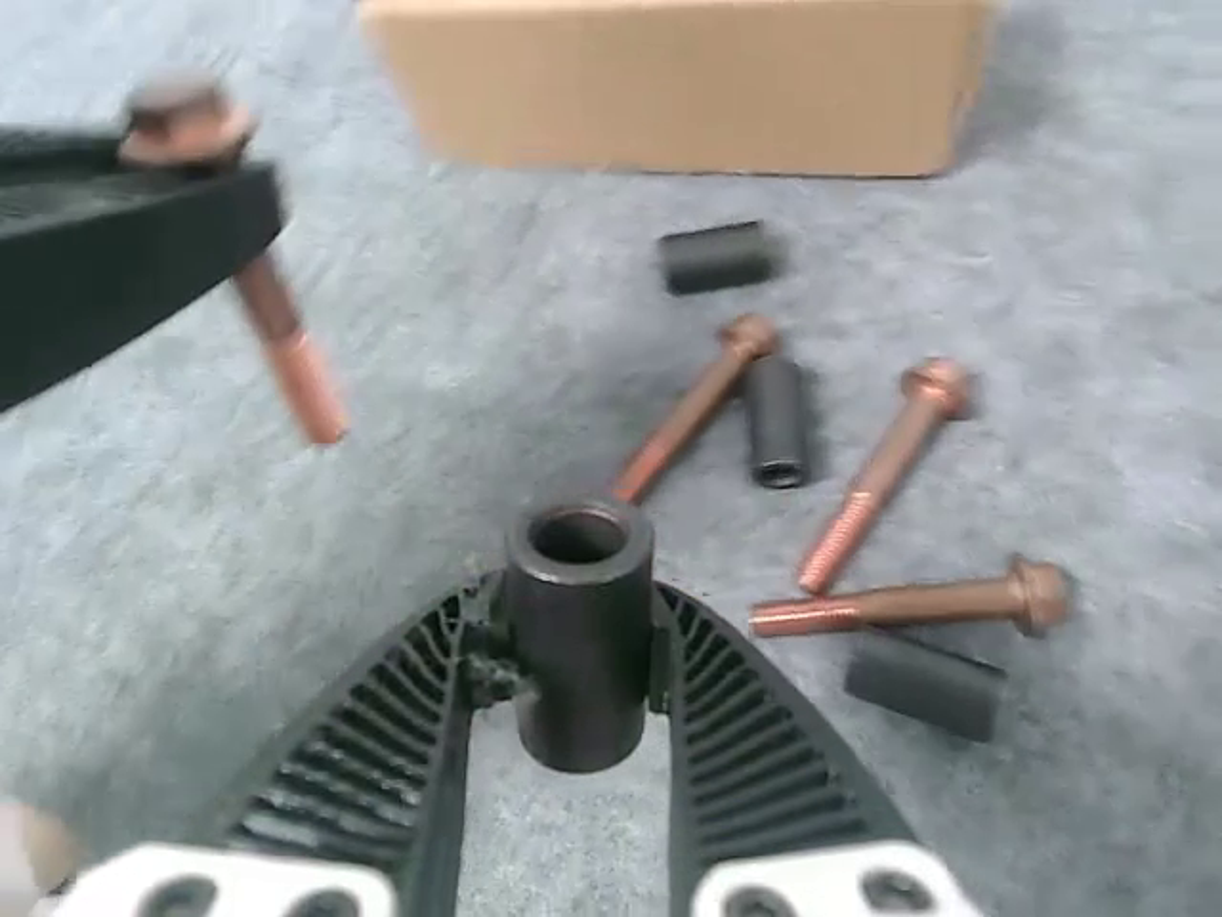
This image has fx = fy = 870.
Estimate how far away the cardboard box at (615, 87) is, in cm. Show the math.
Real span: about 17.6 cm
Endpoints: (400, 87), (974, 87)
Span in pixels = 974 - 400 = 574 px
Distance = focal length * real span / span in pixels = 870 * 17.6 / 574 = 26.7 cm
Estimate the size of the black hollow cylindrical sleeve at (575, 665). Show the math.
Real span: about 4.1 cm
Endpoints: (575, 501), (575, 772)
Span in pixels = 772 - 501 = 271 px
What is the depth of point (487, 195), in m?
0.313
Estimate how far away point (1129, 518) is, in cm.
22.1
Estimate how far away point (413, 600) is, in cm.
24.8
